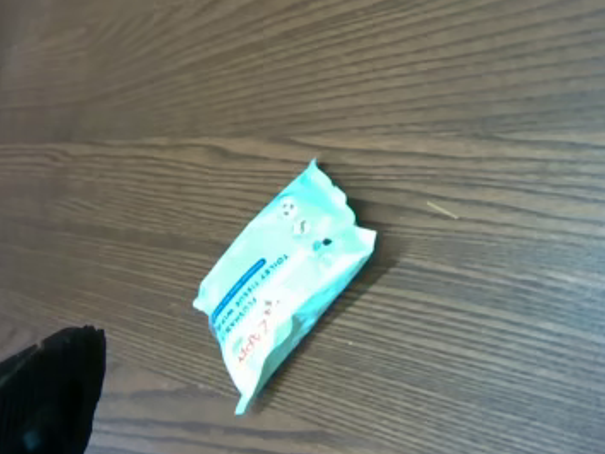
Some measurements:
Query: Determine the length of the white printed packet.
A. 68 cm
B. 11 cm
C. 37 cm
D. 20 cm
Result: B
